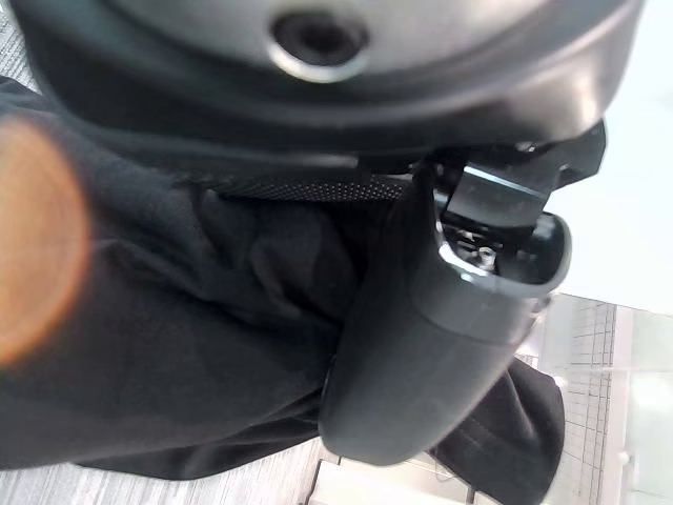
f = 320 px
(1) In three-dimensional space, how far apart are the surface at (22, 105) and the surface at (244, 361) (centimetres)?
Solution: 15.0 cm
(2) How far from the camera would you say the surface at (252, 41) is (centimetres)?
Solution: 4.4 cm
(3) Let me check the distance from the surface at (582, 155) to the surface at (503, 347). I need it in centimetres.
Solution: 4.1 cm
